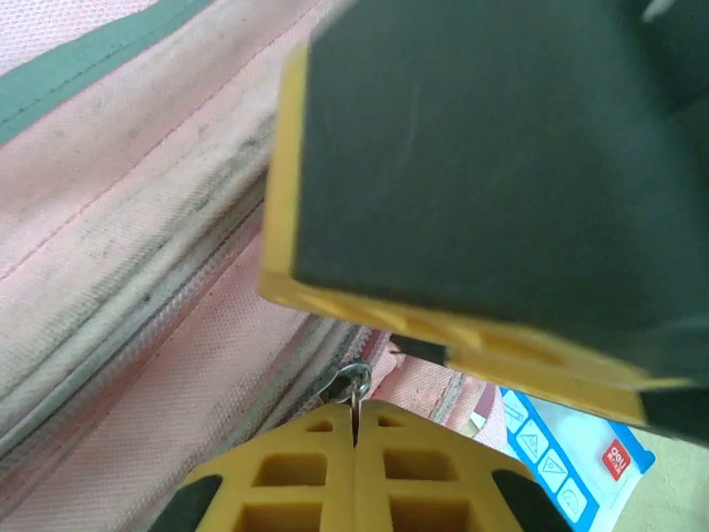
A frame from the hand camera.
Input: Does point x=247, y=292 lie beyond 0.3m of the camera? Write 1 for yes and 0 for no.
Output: 0
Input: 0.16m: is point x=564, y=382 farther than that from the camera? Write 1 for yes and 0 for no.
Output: 0
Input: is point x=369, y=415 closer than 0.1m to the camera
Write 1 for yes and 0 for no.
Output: 1
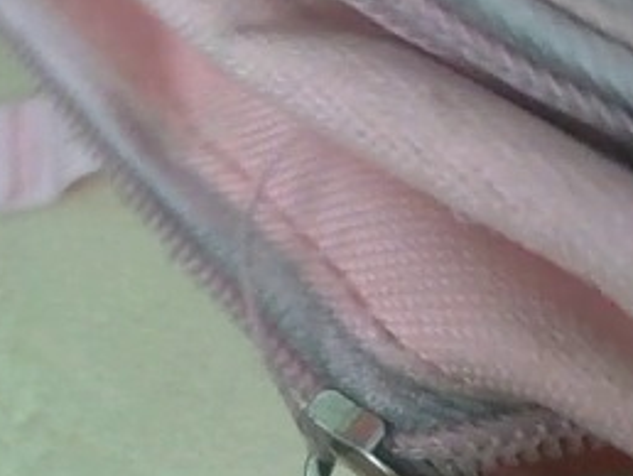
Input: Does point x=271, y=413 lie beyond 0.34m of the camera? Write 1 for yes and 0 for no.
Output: 0
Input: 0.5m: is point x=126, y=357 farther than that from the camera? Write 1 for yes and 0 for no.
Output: 0
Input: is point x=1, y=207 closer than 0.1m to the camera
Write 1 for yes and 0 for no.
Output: 0
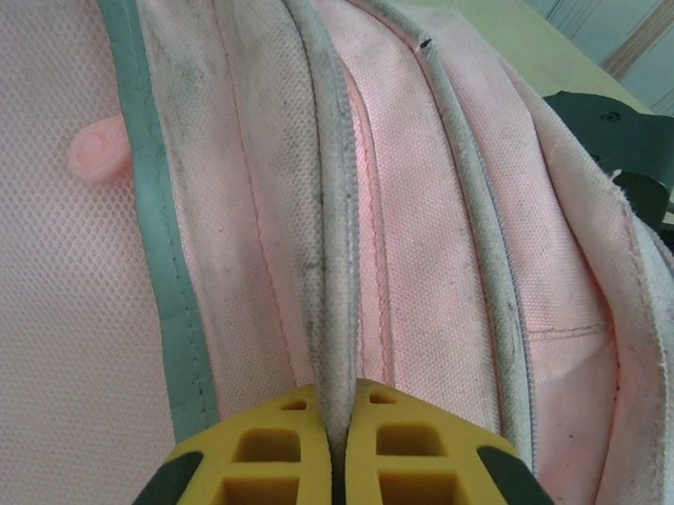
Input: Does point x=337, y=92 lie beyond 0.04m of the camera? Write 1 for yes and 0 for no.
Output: 1
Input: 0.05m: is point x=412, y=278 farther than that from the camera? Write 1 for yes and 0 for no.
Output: 1
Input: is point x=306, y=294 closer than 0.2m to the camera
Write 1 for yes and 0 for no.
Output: 1
